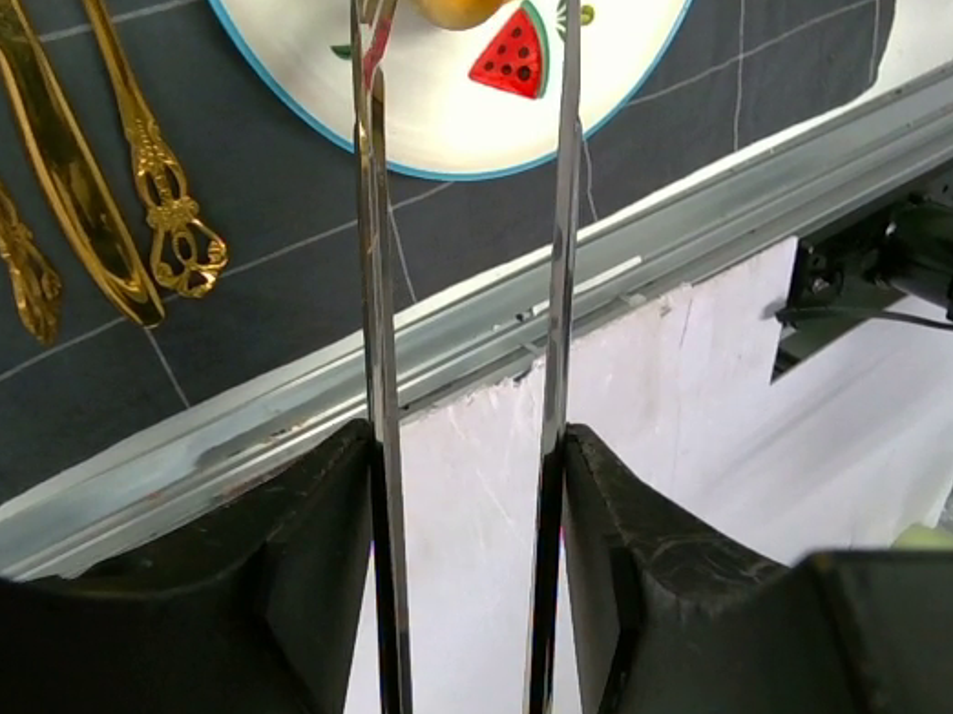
Q: Report fingertip-to-dark placemat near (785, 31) range. (in cm) A rough figure will do. Just the number.
A: 31
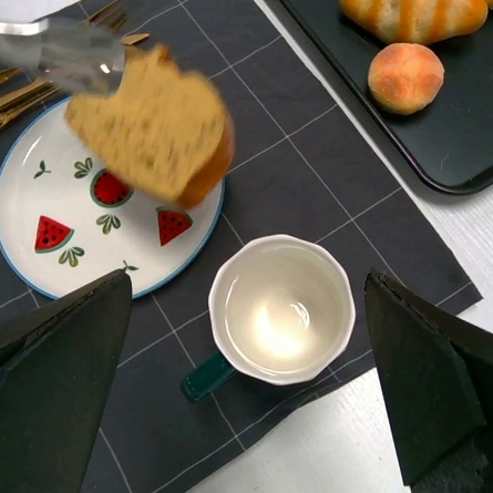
Q: Report fingertip-to-round bun near (404, 78) range. (in cm) A rough figure will do. Just the number.
A: 29
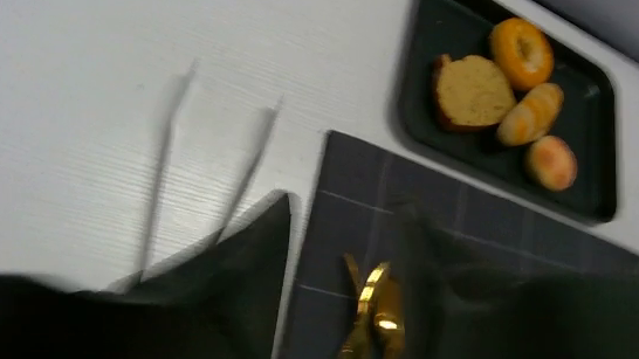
Q: Report fingertip-to-dark placemat near (363, 175) range. (in cm) A rough figure will do. Just the number.
A: 31
